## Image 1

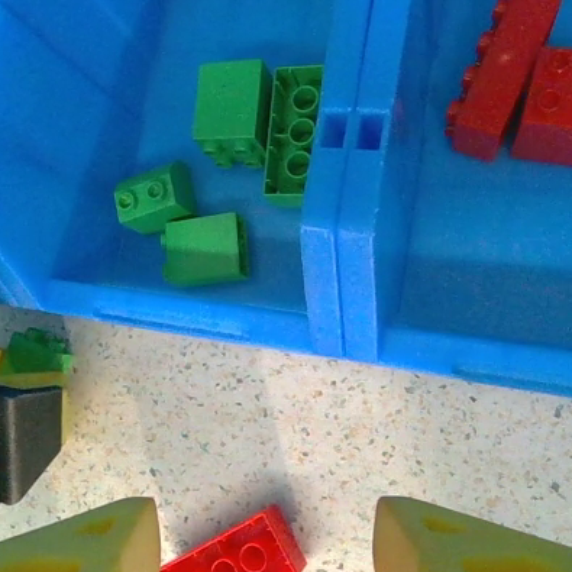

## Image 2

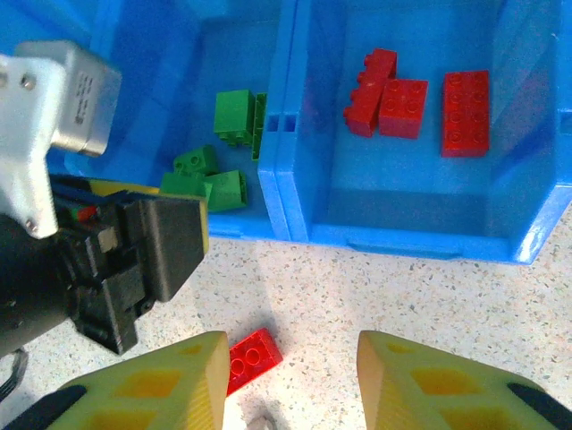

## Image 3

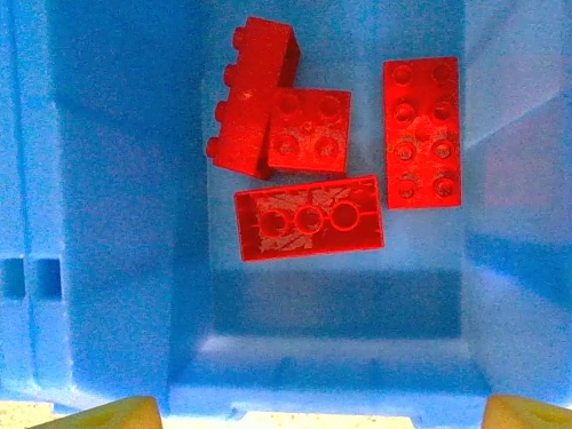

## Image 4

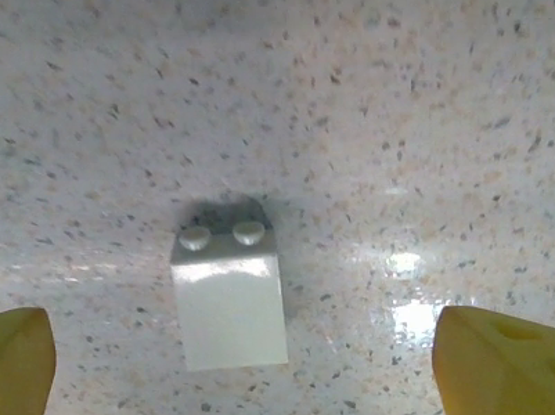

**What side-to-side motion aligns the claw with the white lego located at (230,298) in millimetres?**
Left 3 mm

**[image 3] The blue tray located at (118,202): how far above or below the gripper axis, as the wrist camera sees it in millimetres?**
Up 23 mm

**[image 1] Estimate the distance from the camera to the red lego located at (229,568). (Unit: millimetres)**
256 mm

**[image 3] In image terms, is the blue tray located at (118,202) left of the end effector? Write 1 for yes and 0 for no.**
1

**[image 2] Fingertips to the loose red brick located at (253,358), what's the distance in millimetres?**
209 mm

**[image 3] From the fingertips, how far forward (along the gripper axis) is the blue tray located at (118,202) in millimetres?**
66 mm

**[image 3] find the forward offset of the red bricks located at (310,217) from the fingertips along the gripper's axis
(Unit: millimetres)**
120 mm

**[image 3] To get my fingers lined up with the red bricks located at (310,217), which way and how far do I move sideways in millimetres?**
Left 4 mm

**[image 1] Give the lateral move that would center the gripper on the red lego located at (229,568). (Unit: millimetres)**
Left 14 mm

